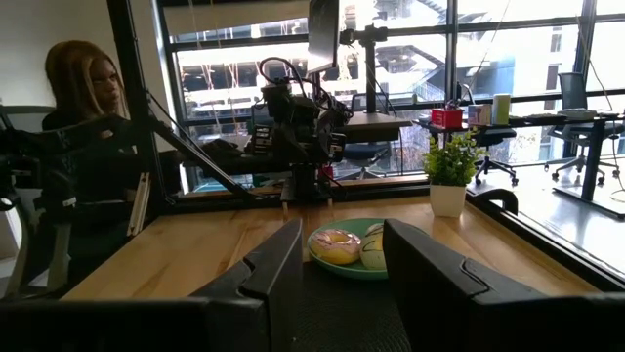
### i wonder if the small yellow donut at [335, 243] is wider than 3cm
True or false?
True.

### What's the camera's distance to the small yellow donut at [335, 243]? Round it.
The depth is 49cm.

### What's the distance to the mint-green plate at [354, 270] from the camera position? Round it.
Approximately 44cm.

